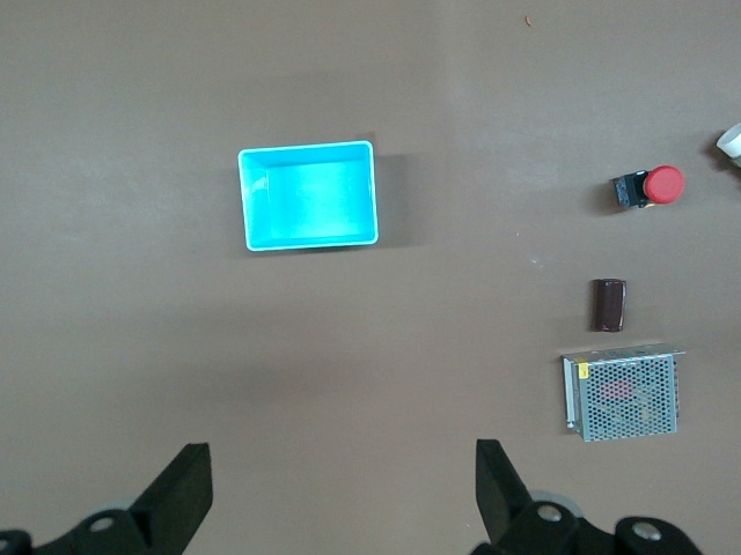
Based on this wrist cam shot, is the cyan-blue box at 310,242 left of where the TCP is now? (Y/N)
Y.
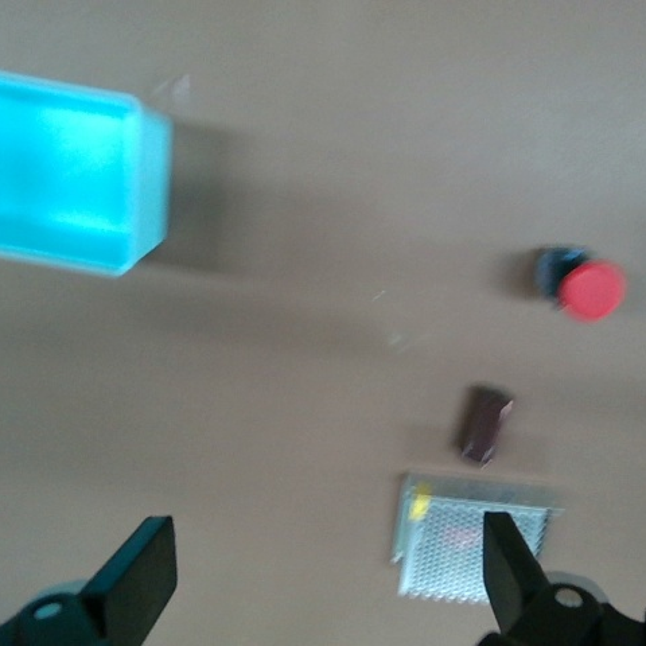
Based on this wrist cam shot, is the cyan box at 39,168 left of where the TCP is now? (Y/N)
Y.
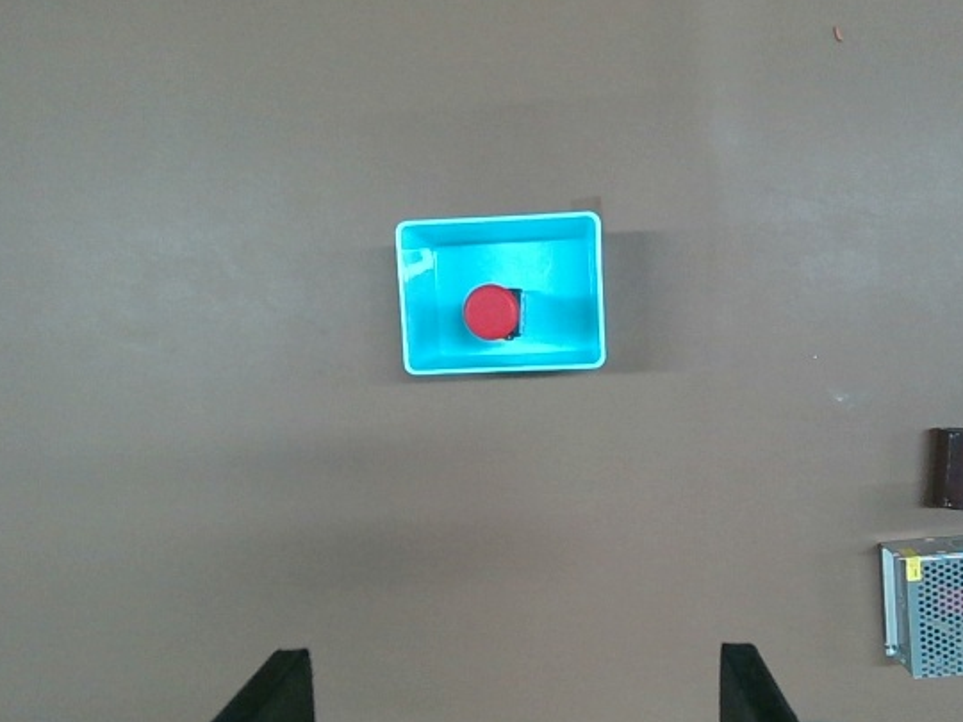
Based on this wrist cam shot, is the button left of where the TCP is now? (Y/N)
Y.
